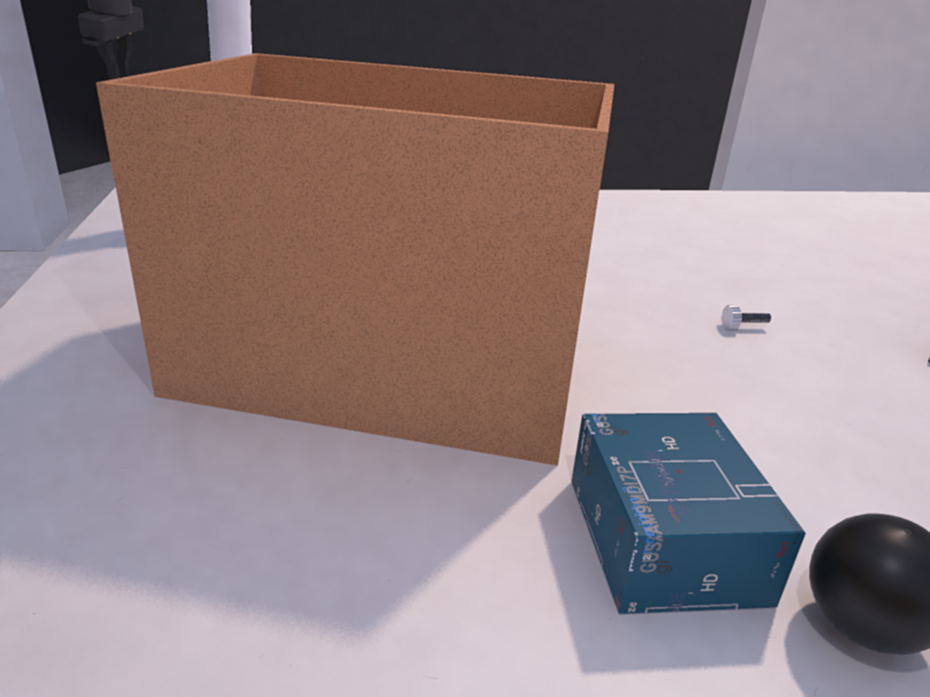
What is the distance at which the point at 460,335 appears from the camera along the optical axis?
438mm

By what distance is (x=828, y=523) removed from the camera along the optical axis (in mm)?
433

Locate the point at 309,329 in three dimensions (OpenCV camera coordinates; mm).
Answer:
(-103, -12, 459)

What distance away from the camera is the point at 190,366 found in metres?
0.494

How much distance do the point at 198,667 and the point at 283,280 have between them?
0.750ft

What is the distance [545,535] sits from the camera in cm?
41.0

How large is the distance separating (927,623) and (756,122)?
3.974 feet

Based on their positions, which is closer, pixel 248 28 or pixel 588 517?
pixel 588 517

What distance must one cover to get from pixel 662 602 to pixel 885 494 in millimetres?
208

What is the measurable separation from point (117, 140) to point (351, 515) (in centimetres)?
26.9

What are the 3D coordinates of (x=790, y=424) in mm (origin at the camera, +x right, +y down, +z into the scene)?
(249, 58, 530)

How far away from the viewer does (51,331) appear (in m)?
0.593

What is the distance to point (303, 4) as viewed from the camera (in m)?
3.090

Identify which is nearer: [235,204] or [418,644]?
[418,644]

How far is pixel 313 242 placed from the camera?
0.429 m

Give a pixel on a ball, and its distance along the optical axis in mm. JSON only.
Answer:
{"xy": [875, 582], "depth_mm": 320}

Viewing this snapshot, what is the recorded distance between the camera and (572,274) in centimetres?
40.4

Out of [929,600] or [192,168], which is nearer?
[929,600]
